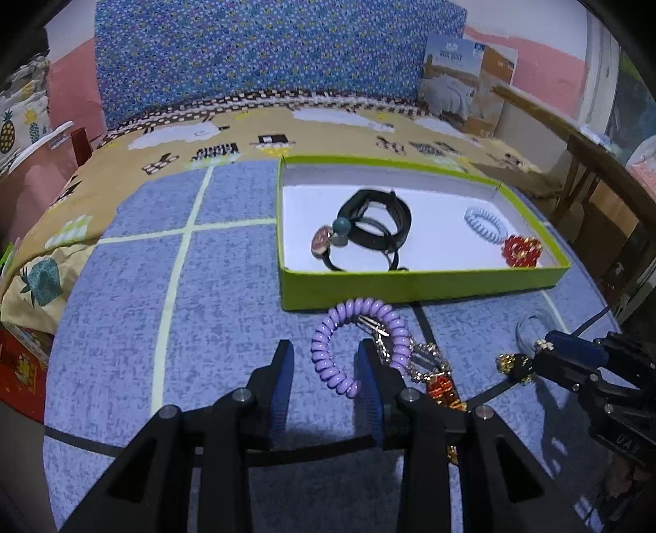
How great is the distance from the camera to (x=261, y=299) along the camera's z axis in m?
0.150

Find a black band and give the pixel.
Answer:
(381,222)

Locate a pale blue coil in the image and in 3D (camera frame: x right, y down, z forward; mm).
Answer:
(486, 224), at (179, -64, 233)

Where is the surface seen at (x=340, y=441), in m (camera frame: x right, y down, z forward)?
(0.007, 0.074, 0.100)

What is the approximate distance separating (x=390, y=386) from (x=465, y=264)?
14.8 cm

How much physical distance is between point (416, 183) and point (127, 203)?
0.323 meters

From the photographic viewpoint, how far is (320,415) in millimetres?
108

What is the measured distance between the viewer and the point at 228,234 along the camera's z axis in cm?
18.5

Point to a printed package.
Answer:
[468, 82]

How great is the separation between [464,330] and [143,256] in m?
0.241

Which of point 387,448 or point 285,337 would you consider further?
point 285,337

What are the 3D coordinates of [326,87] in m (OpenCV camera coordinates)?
(0.008, -0.974, 0.989)

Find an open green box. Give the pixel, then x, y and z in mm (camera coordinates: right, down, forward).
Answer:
(410, 287), at (50, 4, 141)

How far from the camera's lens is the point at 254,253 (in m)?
0.174

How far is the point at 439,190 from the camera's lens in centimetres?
26.0

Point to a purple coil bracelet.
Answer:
[324,349]

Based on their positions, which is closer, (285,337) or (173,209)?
(285,337)

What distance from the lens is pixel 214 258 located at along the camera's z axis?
16.7 centimetres

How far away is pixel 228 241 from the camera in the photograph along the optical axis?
0.180 m

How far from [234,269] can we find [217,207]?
0.269ft

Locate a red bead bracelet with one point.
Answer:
(523,250)

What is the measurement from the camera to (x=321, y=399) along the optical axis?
0.113m

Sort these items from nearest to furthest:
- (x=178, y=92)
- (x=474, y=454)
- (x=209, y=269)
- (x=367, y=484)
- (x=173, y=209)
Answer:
(x=474, y=454) < (x=367, y=484) < (x=209, y=269) < (x=173, y=209) < (x=178, y=92)
